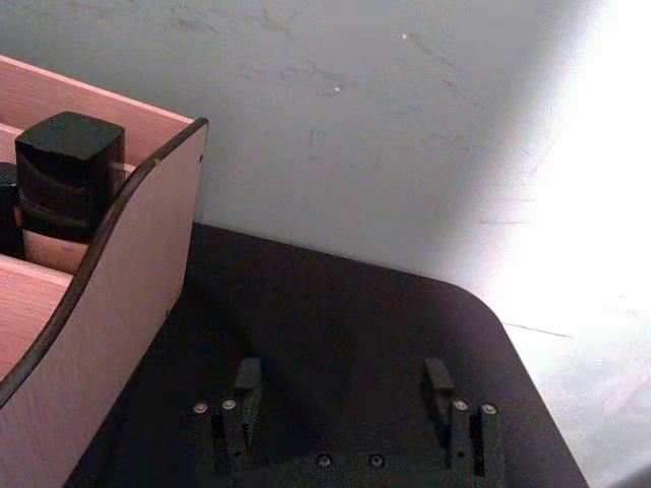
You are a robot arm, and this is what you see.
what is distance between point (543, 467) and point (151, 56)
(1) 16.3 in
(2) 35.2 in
1
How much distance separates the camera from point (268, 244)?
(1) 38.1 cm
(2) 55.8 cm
1
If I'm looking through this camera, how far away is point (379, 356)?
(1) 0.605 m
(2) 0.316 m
2
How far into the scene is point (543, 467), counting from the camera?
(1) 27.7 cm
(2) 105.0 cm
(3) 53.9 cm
1
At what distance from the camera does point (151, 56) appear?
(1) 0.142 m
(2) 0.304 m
2
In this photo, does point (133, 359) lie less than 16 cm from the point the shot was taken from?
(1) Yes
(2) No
2
